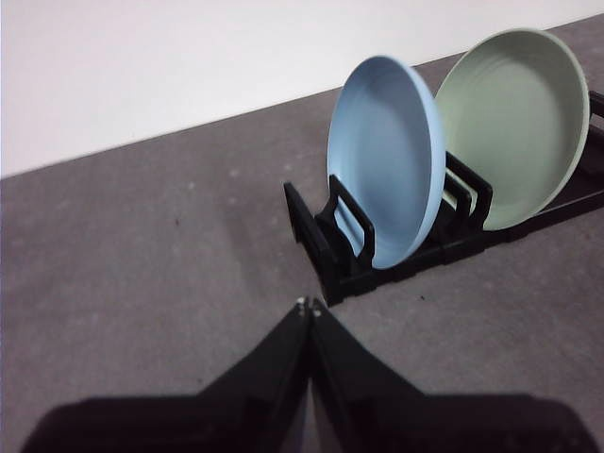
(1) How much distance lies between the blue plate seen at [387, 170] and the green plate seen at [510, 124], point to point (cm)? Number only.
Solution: 14.0
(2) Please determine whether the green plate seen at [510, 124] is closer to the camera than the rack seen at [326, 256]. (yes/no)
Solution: no
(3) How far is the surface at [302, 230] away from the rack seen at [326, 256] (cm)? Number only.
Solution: 9.4
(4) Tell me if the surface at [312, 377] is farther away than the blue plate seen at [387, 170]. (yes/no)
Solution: no
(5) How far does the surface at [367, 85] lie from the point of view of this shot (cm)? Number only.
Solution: 43.9
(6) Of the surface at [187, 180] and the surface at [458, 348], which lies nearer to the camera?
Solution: surface at [458, 348]
